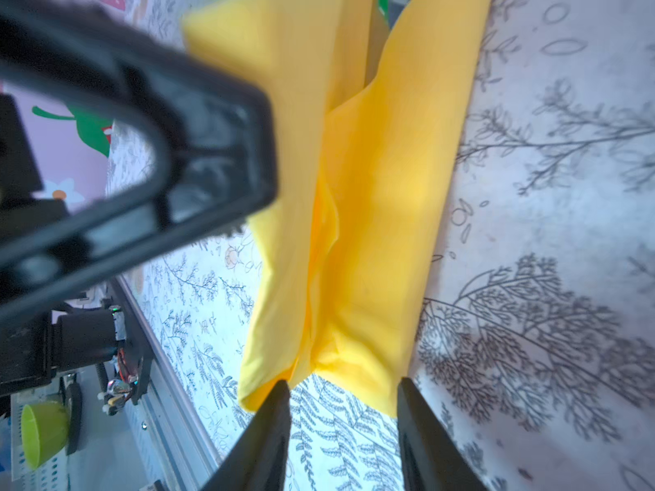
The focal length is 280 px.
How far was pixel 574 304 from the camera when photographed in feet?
0.260

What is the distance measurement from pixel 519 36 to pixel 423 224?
0.068 metres

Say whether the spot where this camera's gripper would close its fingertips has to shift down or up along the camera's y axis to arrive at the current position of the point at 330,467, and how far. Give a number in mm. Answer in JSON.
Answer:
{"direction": "down", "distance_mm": 59}

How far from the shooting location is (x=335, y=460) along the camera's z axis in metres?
0.143

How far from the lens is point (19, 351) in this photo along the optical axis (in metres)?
0.309

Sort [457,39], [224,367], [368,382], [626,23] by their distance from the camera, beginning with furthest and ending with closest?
[224,367]
[368,382]
[457,39]
[626,23]

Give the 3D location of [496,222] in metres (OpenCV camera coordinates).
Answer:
(0.060, -0.008, 0.094)

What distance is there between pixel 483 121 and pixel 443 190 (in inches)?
1.05

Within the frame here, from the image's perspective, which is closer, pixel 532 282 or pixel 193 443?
pixel 532 282

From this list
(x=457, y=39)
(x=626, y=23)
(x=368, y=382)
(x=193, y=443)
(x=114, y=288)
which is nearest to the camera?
(x=626, y=23)

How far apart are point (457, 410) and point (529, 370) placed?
3.0 cm

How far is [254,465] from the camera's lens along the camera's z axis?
6.3 centimetres

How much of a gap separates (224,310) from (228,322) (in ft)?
0.034

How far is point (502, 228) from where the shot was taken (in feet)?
0.303

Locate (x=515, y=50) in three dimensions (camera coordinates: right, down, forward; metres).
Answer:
(0.065, -0.063, 0.090)

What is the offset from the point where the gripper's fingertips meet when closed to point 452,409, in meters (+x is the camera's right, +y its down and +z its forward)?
(0.043, 0.010, 0.008)

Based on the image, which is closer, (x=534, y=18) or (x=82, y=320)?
(x=534, y=18)

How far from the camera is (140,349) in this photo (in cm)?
33.0

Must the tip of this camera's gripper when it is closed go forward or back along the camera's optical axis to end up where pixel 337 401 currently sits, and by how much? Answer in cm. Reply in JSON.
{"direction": "forward", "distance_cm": 4.8}

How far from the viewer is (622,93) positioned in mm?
72

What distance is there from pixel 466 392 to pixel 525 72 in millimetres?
108

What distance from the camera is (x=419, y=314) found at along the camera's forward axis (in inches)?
4.38

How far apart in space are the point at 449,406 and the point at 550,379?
36 millimetres

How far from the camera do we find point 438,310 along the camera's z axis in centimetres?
10.8

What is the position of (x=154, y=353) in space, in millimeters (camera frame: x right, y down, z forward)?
(-197, 115, 331)

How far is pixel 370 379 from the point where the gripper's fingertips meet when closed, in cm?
2.7

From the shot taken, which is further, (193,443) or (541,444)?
(193,443)
